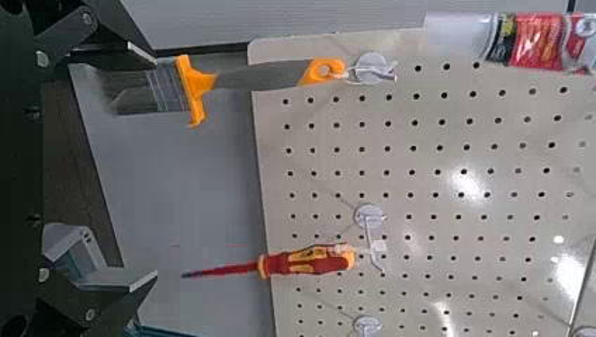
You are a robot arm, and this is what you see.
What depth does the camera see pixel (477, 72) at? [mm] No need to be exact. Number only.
314
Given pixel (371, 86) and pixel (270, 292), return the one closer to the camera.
pixel (371, 86)
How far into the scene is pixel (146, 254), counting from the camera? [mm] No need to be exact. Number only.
489
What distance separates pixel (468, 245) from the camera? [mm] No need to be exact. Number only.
377
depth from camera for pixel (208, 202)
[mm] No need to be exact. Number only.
440
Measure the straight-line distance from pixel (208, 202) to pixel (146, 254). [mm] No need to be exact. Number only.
153
